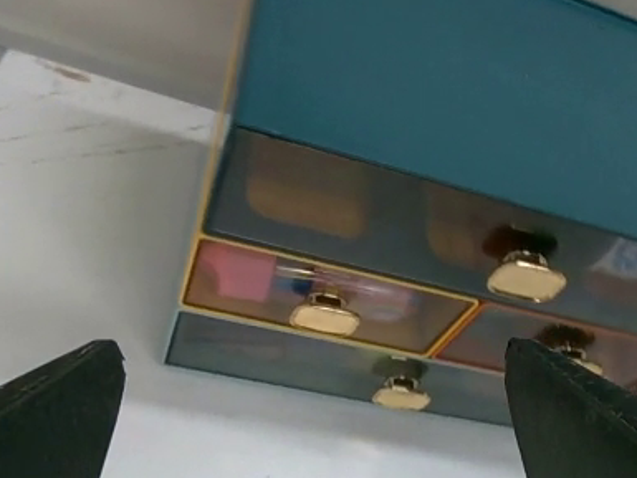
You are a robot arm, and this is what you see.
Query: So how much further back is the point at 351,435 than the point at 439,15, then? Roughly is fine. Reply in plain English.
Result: Seen from the camera, the point at 351,435 lies further off than the point at 439,15 by about 7 centimetres.
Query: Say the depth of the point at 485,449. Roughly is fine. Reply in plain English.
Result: In this image, the depth of the point at 485,449 is roughly 49 centimetres.
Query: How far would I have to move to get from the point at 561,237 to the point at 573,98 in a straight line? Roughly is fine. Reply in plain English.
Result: As the crow flies, the point at 561,237 to the point at 573,98 is 10 centimetres.
